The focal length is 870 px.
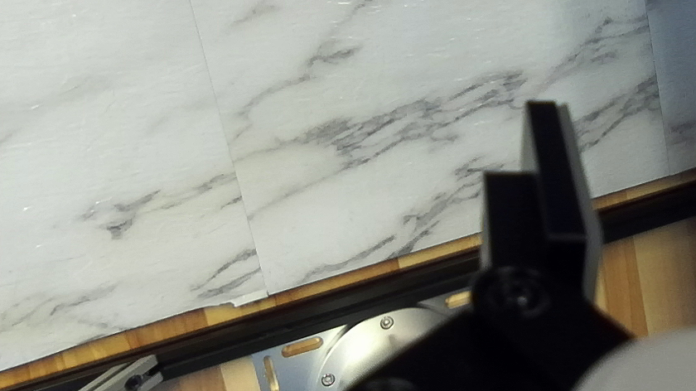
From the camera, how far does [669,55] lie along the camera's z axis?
1.993 feet

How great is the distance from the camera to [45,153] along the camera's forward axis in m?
0.549

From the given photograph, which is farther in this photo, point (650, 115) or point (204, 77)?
point (650, 115)

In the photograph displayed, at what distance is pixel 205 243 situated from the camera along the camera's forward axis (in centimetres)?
58.1

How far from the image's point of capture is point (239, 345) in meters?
0.591

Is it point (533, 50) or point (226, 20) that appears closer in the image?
point (226, 20)

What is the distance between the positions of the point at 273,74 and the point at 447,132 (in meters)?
0.125

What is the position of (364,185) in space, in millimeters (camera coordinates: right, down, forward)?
(13, -7, 591)

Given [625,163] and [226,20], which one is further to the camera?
[625,163]

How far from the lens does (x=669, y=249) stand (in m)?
0.654

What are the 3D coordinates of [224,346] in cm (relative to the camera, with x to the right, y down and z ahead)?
(-7.8, 9.7, 58.9)

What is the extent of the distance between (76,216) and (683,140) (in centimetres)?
42.3

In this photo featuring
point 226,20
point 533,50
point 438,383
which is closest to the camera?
point 438,383

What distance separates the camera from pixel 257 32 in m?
0.552

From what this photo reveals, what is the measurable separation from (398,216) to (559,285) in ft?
1.620

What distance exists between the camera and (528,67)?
59.0 centimetres

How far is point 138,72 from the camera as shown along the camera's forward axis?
546 millimetres

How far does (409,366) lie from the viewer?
10.4 centimetres

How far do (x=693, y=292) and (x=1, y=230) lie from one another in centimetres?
49.5

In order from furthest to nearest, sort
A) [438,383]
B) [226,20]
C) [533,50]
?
[533,50], [226,20], [438,383]

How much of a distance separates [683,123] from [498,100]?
149 millimetres

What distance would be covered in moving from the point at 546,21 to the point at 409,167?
0.138 meters

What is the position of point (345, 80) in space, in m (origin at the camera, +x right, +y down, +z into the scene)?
(-0.001, -0.075, 0.570)
